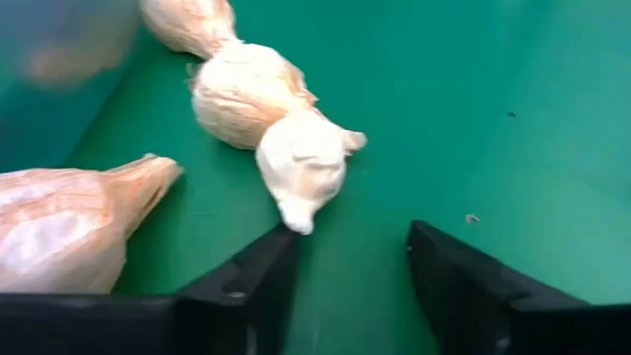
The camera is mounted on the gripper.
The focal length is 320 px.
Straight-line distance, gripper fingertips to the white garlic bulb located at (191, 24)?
~12.7 centimetres

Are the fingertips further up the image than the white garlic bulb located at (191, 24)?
no

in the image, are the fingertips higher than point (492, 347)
yes

